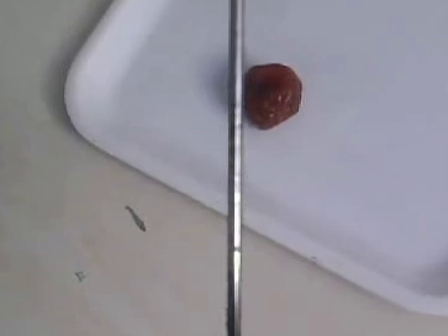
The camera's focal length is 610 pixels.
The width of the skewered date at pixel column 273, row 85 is 2.2 cm.
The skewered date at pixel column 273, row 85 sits 23.2 cm from the camera.
